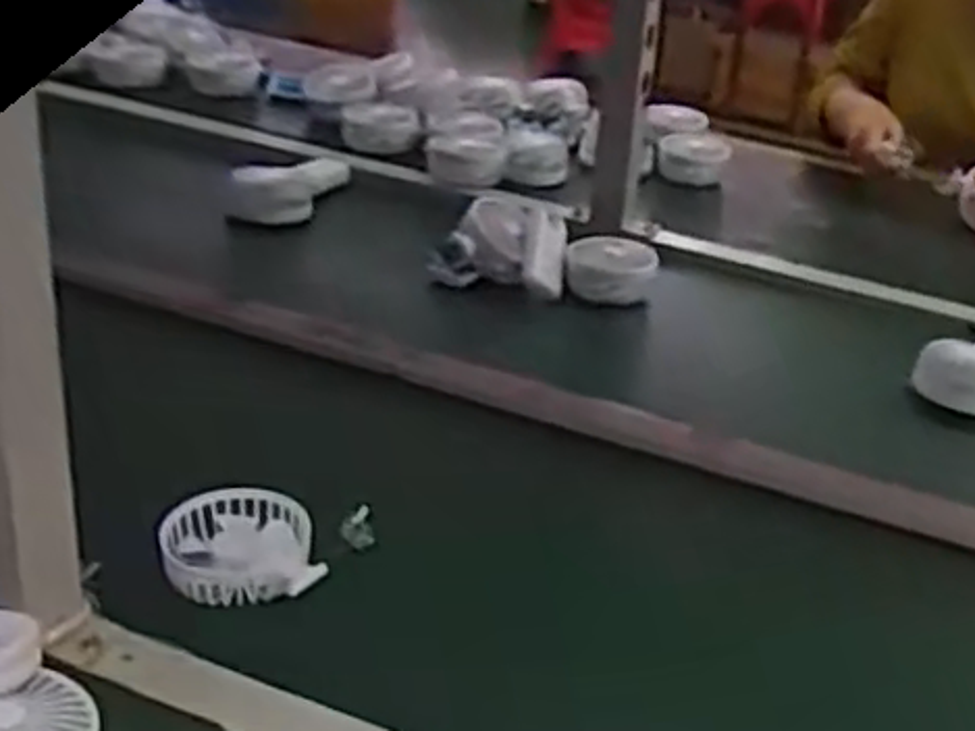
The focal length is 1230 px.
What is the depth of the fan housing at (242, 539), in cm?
79.1
